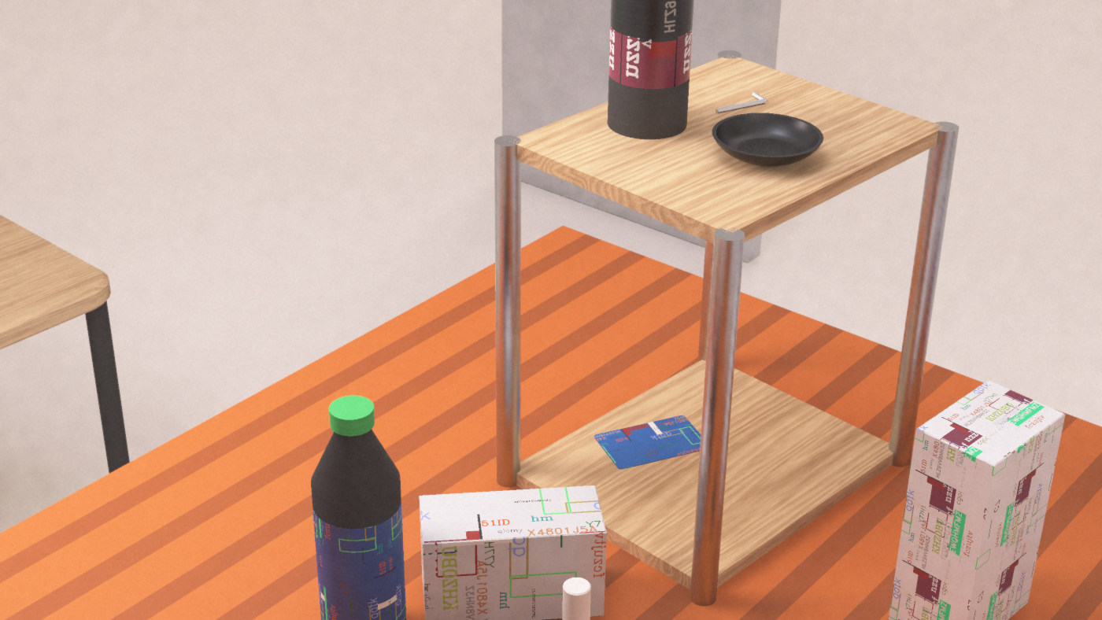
Prompt: Next: the box seen at column 975, row 507 or point column 548, row 186, which is closer to the camera? Answer in a sentence.
Response: Between the box seen at column 975, row 507 and point column 548, row 186, the lens is nearest to the box seen at column 975, row 507.

Prompt: At what distance from the camera does point column 659, row 49 appear? Answer in a sentence.
Response: From the look of it, point column 659, row 49 is 46.1 in from the camera.

Prompt: How far into the scene is the card seen at column 650, row 441, counting from the camera? Answer in a sentence.
Response: Relative to the camera, the card seen at column 650, row 441 sits at a depth of 54.4 in.

Prompt: how far the bowl seen at column 767, row 138 from the card seen at column 650, row 441
Answer in a sentence.
Response: The straight-line distance between the bowl seen at column 767, row 138 and the card seen at column 650, row 441 is 12.1 in.

Prompt: Is point column 916, row 534 at less than 90 in from the camera? (Y/N)
Response: Y

Prompt: Depth estimate for the bowl seen at column 767, row 138, please. Answer in a sentence.
Response: The z-distance from the camera to the bowl seen at column 767, row 138 is 47.2 in.

Prompt: Depth comparison between point column 360, row 185 and point column 614, row 488: which is farther? Answer in a sentence.
Response: In terms of distance to the camera, between point column 360, row 185 and point column 614, row 488 the larger belongs to point column 360, row 185.

Prompt: Estimate depth: point column 497, row 619. Answer in a sentence.
Response: The depth of point column 497, row 619 is 47.0 in.

